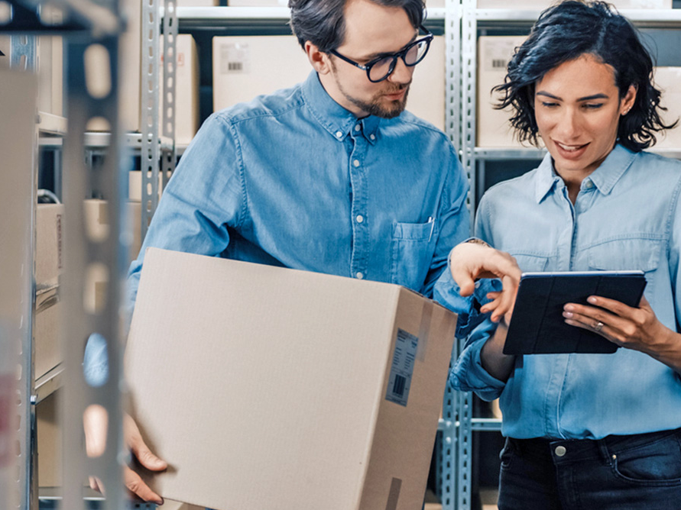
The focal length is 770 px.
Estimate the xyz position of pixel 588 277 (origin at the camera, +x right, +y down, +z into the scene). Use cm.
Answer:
(34, 3, 108)

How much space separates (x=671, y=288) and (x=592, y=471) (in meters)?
0.32

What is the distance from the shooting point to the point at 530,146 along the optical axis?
2.20 metres

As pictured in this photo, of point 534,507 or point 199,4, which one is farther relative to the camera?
point 199,4

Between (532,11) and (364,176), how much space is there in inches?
51.1

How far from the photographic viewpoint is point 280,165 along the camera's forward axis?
1.08m

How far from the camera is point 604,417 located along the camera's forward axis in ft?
3.87

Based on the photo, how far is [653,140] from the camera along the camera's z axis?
1375mm

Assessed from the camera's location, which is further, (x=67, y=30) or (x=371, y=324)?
(x=371, y=324)

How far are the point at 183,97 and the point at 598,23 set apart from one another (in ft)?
4.11

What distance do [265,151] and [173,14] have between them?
3.64 feet

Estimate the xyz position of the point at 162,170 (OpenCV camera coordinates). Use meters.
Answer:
(-0.47, -0.22, 2.03)

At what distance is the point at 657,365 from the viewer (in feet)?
4.02

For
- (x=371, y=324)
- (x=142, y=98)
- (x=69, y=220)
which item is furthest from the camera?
(x=142, y=98)

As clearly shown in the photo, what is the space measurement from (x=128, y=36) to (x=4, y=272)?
13cm

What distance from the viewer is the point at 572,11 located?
1.30 metres

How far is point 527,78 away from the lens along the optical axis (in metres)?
1.32

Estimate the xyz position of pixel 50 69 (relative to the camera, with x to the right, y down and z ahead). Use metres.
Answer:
(-0.75, -0.48, 1.99)

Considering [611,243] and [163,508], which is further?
[163,508]

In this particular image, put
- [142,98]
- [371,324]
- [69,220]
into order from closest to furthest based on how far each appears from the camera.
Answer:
1. [69,220]
2. [371,324]
3. [142,98]

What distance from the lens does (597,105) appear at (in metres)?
1.29

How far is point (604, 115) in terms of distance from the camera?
1.30 m

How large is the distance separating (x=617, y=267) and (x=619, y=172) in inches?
6.5
